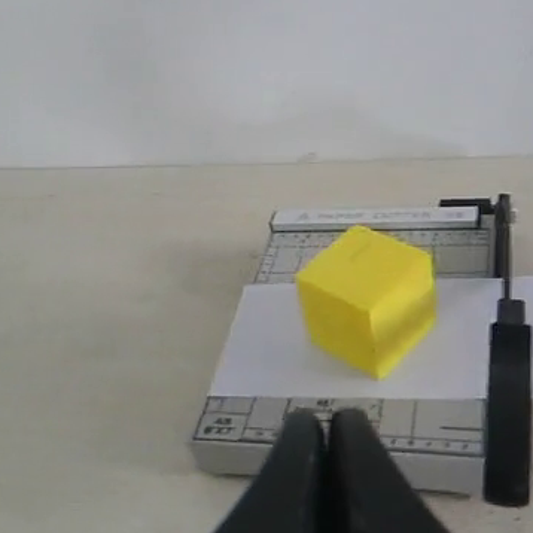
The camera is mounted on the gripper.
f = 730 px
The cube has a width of 93 millimetres.
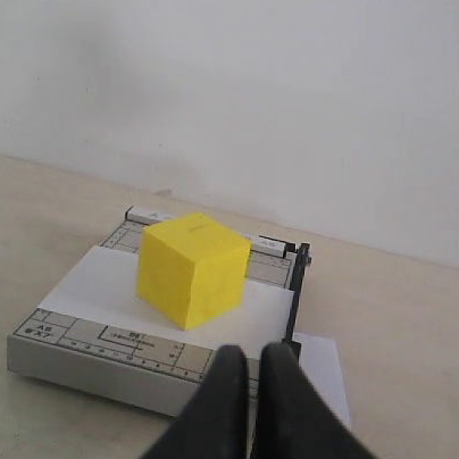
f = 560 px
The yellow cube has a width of 83 millimetres.
